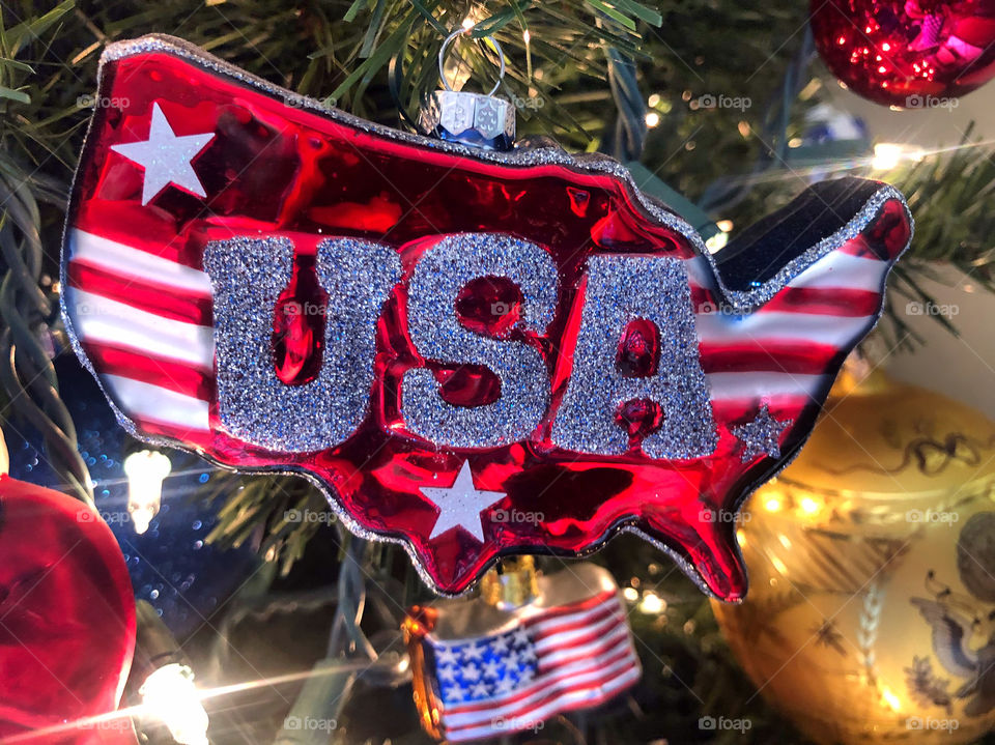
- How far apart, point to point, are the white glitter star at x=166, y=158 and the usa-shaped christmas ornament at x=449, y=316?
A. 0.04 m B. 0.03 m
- A.
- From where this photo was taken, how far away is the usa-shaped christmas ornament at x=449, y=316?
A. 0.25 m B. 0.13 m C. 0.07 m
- B.
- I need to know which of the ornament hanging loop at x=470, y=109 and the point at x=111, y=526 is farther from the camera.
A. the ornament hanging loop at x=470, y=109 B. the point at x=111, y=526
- B.
